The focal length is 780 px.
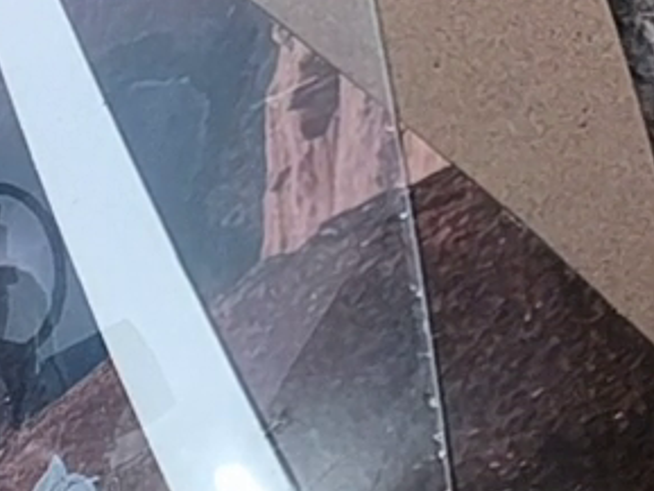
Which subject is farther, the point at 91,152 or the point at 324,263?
the point at 91,152

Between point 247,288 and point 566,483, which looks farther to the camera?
point 247,288

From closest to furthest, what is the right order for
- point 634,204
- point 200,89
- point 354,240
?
point 634,204 < point 354,240 < point 200,89

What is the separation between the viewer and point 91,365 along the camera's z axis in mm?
148

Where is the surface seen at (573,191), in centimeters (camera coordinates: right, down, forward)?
(3.3, -0.7, 10.0)

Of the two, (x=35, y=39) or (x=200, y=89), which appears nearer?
(x=200, y=89)

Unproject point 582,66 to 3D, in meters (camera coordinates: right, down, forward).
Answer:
(0.035, -0.024, 0.100)

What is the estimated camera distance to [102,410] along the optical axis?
0.474ft

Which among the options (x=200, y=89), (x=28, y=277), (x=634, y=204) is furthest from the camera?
(x=28, y=277)

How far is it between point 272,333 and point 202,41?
2.20 inches

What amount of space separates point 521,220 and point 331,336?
0.112ft

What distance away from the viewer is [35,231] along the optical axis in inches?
6.37

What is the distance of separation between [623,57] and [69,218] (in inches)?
4.41

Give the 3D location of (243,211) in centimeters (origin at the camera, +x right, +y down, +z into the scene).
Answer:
(-1.4, -0.6, 13.0)

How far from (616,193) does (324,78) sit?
0.166 feet

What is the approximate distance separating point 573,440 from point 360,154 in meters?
0.053

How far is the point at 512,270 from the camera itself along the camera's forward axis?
0.341 feet

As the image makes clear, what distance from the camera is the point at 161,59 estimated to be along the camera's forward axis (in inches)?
5.68

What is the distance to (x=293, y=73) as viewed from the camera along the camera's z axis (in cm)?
12.7

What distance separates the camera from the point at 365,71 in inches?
4.69

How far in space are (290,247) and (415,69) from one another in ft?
0.112

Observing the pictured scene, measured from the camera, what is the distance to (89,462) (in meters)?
0.146

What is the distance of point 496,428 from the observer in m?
0.102
